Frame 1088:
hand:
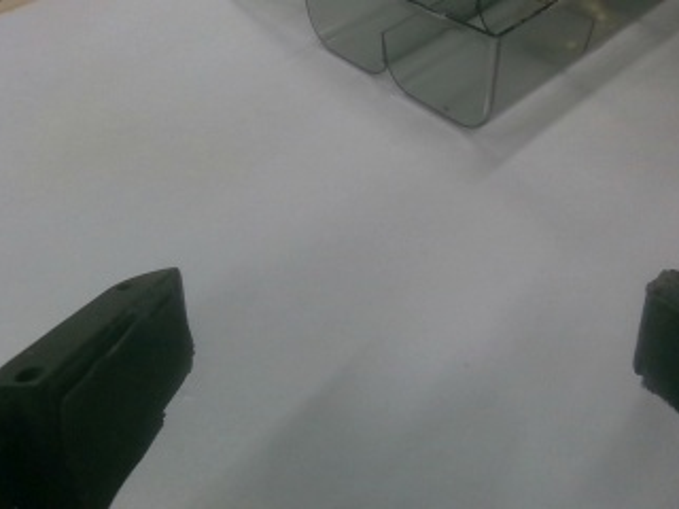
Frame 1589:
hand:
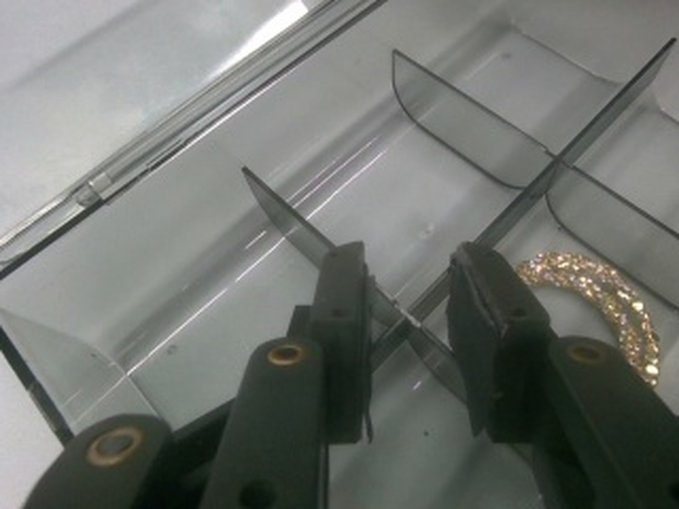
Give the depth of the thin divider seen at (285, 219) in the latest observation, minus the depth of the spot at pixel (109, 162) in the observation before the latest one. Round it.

-0.08 m

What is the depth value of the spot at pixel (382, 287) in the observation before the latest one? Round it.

0.15 m

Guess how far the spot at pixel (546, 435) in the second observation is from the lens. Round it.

0.07 m

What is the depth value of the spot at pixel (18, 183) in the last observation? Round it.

0.16 m

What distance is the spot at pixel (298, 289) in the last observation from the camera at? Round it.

0.13 m

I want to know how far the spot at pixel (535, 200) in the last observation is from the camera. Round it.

0.13 m

